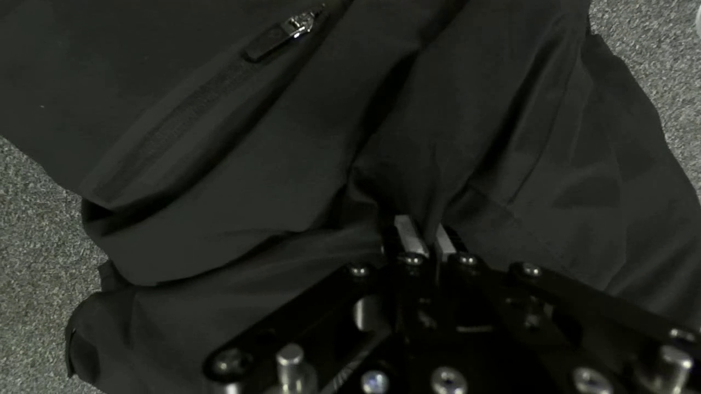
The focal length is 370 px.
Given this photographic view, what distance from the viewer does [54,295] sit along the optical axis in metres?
1.056

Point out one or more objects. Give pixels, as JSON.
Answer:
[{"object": "black coat", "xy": [306, 181]}]

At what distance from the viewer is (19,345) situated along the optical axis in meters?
1.104

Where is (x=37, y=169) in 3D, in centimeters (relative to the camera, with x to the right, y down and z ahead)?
(-75.9, -6.6, 92.7)

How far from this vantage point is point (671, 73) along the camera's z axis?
979mm

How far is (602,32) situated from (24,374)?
6.183 feet

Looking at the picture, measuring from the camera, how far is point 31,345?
110.8 cm

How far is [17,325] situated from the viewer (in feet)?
3.541

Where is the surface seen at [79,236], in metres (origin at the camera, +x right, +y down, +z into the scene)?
(-0.707, 0.105, 0.997)

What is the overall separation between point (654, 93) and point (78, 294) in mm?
1671

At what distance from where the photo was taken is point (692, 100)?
3.323 ft

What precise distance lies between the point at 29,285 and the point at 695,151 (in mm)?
1907

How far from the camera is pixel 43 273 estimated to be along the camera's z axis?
102.9 cm

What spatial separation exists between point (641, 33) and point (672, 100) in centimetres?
21.7

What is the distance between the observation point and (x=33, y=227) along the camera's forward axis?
38.52 inches
